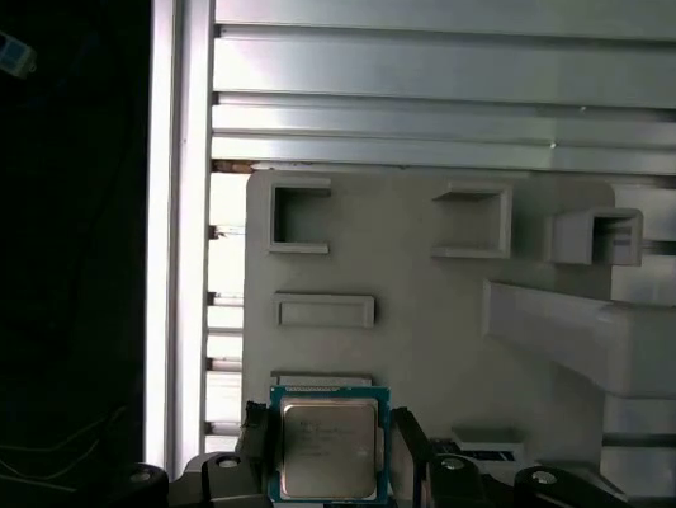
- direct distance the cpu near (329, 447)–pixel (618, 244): 21cm.
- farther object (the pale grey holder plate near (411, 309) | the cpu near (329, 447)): The pale grey holder plate.
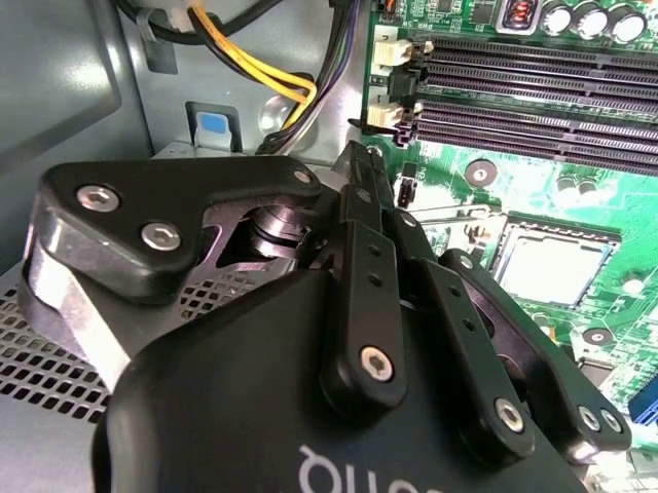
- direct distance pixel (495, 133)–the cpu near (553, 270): 7cm.
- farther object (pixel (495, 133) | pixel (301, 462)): Pixel (495, 133).
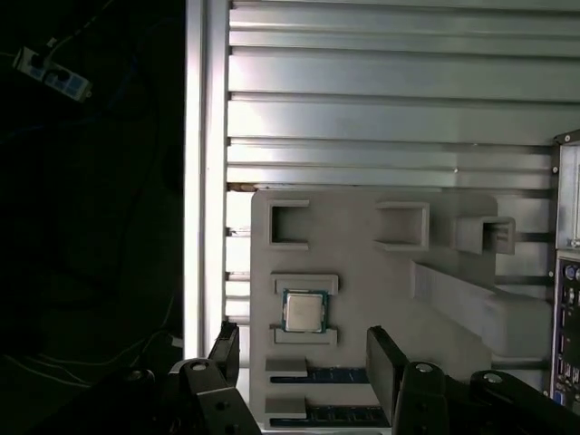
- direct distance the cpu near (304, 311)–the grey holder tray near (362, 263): 7cm.
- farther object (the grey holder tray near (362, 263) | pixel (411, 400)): The grey holder tray near (362, 263).
